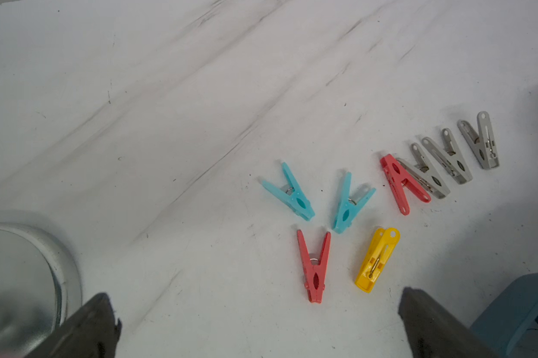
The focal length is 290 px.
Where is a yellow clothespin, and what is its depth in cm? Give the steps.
Location: (386, 237)
Endpoints: (359, 287), (391, 228)
Apparent size = sqrt((391 - 359)^2 + (287 - 228)^2) = 67 px
Real size: about 5.5 cm
Depth = focal length * real size / apparent size = 290 * 5.5 / 67 = 23.8 cm
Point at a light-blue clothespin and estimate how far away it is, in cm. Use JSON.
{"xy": [294, 197], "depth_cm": 26.9}
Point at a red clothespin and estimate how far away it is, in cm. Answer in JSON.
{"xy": [314, 269], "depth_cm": 24.7}
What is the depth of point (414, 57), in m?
0.353
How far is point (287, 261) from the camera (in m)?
0.258
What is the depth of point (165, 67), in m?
0.331
